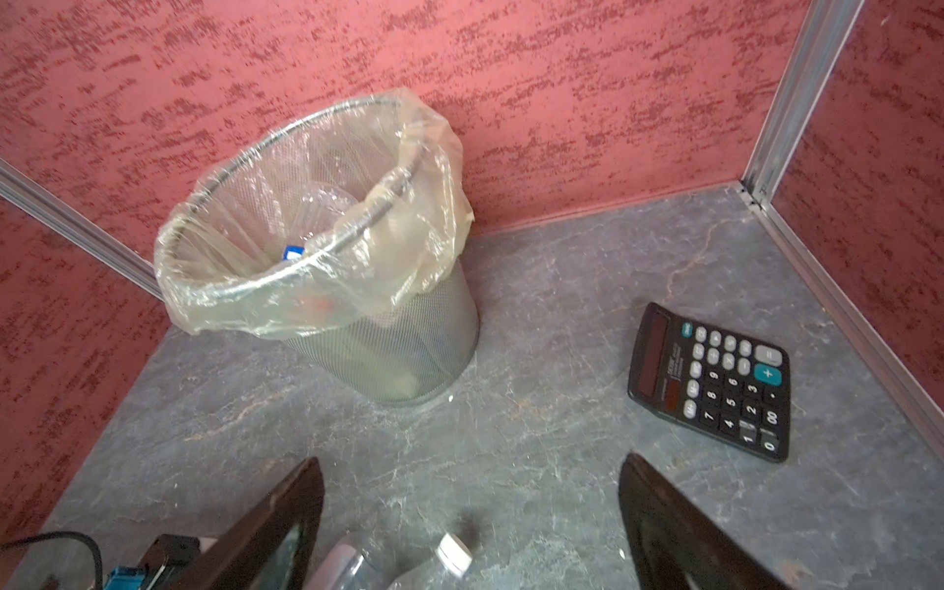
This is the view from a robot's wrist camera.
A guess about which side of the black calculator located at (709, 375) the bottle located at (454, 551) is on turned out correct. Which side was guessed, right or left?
Left
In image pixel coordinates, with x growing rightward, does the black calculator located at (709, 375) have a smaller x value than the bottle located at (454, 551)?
No
